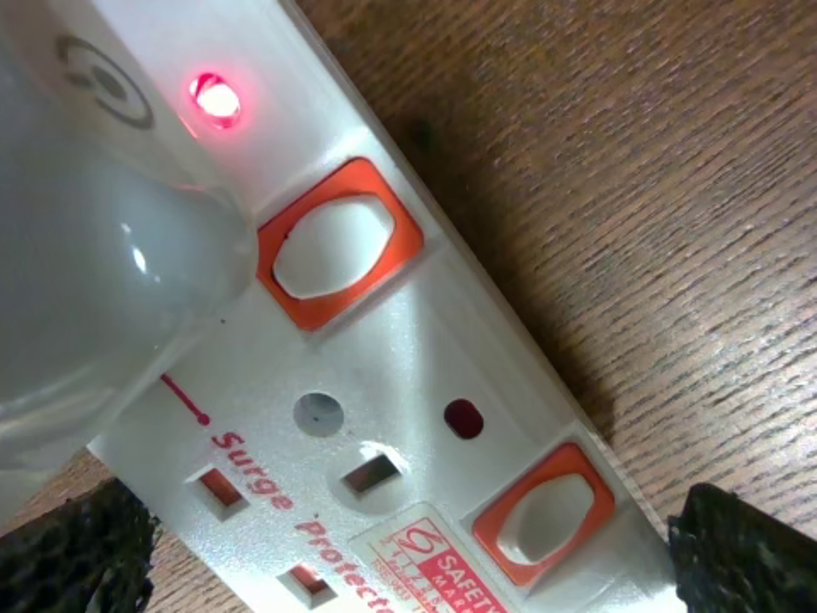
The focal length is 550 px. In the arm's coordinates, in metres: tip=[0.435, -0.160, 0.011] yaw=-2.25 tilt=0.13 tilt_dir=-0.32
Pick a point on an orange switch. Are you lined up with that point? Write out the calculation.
Orange switch: pixel (555, 504)
Where the gripper would land: (416, 507)
Gap right in the image ≈ 0.023 m
Gap up in the image ≈ 0.005 m
Image right, in the arm's axes = (cos(yaw), sin(yaw)) = (cos(-2.25), sin(-2.25)) = (-0.628, -0.778)
Image up, in the arm's axes = (-sin(yaw), cos(yaw)) = (0.778, -0.628)
Move = gap right × image right + gap up × image up = 0.023 × (-0.628, -0.778) + 0.005 × (0.778, -0.628) = (-0.011, -0.021) m
Goal = tip + move = (0.435, -0.160) + (-0.011, -0.021) = (0.424, -0.181) m
Distance to move = √((-0.011)² + (-0.021)²) = 0.024 m
Lined up (within 0.02 m)? 0.024 ≥ 0.02, so no
